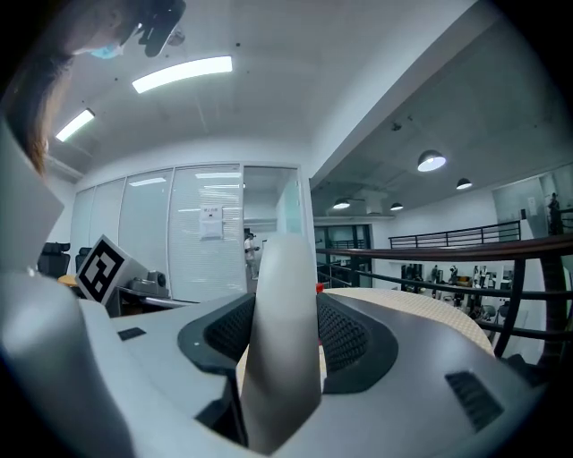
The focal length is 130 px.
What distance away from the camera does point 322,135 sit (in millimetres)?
1628

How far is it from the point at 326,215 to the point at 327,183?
116.6 cm

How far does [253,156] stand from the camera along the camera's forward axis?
6.414 ft

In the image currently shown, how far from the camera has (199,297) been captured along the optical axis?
1576mm

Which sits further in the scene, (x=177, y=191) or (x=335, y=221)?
(x=335, y=221)

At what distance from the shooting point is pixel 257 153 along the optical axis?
1.969m

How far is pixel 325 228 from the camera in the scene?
547.4 cm

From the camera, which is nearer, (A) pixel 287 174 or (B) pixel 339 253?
(B) pixel 339 253

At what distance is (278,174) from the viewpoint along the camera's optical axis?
221.6 centimetres

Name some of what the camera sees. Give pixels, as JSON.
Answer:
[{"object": "handset", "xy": [282, 341]}]

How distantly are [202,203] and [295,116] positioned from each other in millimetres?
2263

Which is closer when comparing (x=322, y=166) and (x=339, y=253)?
(x=339, y=253)

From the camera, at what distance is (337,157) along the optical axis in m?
1.529

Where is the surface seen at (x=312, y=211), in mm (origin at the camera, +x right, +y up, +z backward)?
(407, 263, -2038)

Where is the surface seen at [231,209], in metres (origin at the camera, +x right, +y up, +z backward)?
(-0.761, 0.267, -1.820)

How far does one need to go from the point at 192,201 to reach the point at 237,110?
180.6 cm

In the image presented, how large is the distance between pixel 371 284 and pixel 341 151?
5.870 metres

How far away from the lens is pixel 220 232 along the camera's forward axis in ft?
5.764
